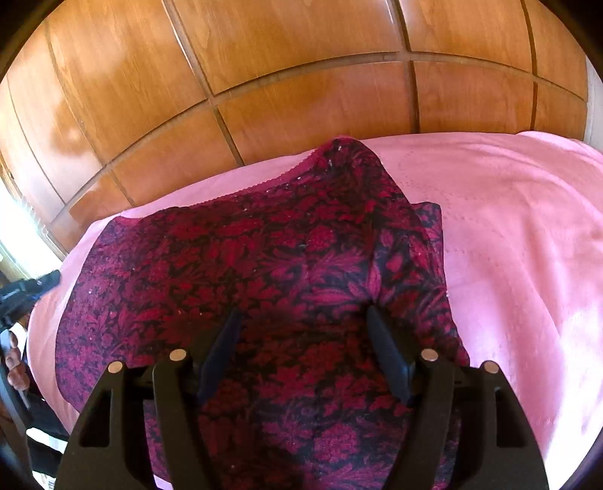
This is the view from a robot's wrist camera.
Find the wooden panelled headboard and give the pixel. (301, 75)
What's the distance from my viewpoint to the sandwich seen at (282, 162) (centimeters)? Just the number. not in view
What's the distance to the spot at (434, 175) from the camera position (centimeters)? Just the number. 24.6
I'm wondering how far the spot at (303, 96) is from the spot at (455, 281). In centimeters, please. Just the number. 38.6
